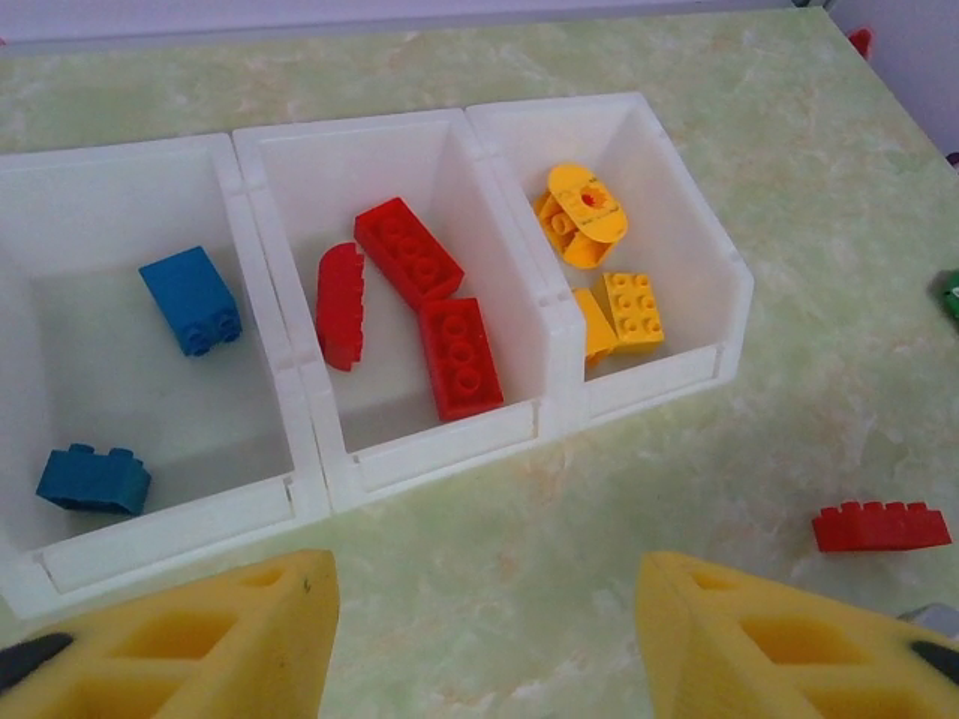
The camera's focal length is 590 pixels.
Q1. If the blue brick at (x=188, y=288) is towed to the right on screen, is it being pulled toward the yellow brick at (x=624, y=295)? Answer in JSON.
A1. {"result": "yes"}

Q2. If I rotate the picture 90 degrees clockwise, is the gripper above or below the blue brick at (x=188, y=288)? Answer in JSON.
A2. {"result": "below"}

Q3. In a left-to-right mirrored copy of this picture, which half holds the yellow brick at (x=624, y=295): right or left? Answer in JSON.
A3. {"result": "left"}

